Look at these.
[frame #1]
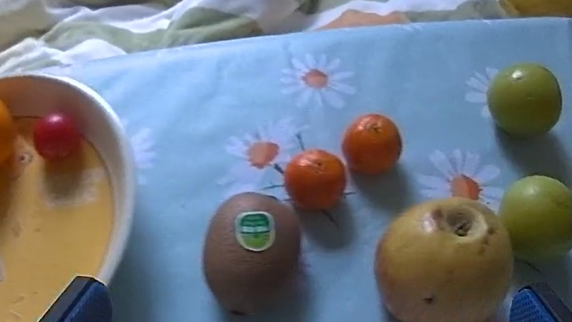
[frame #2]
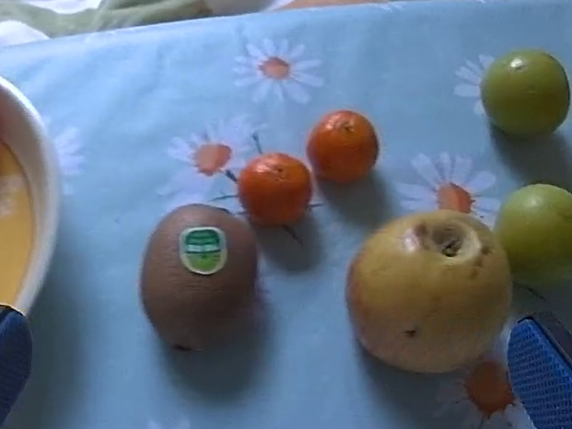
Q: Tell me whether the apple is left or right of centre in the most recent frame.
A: right
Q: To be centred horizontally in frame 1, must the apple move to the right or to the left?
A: left
